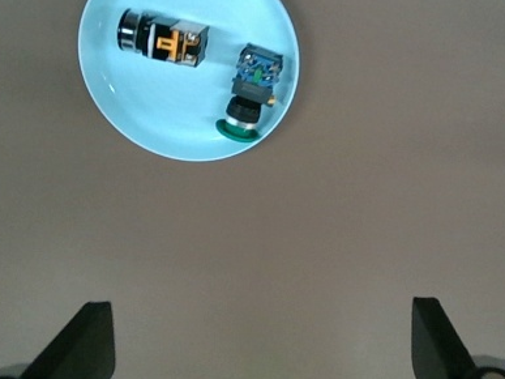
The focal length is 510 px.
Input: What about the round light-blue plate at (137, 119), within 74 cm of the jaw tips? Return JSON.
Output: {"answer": true}
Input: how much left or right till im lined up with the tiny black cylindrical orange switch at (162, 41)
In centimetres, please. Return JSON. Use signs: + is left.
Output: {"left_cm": 9.6}
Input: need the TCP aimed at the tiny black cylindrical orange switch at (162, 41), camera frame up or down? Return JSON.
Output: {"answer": "up"}
